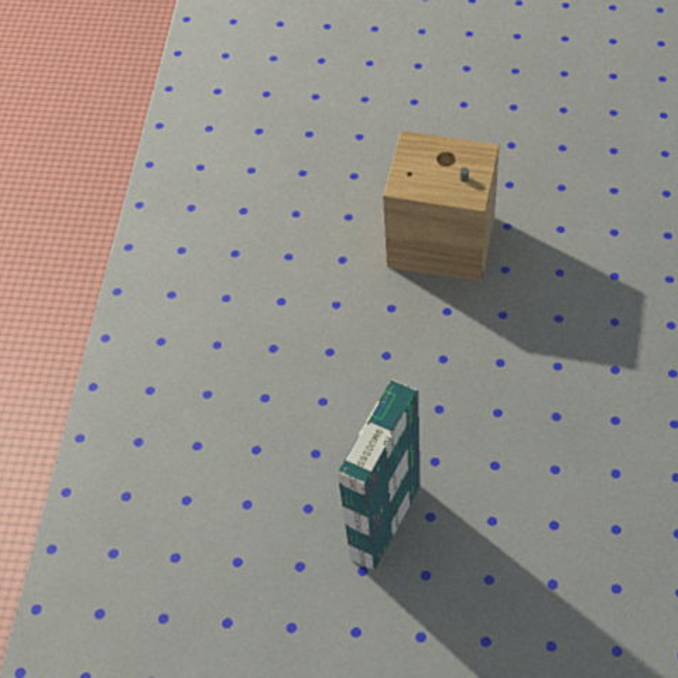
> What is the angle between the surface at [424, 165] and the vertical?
Approximately 90°
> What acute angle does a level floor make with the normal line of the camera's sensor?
Approximately 58°
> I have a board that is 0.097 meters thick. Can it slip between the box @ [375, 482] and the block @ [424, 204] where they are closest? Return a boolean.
True
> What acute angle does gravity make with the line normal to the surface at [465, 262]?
Approximately 90°
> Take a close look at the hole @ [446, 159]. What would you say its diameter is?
Approximately 0.013 meters
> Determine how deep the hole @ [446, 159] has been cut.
Approximately 0.008 meters
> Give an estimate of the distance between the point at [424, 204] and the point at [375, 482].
Approximately 0.212 meters
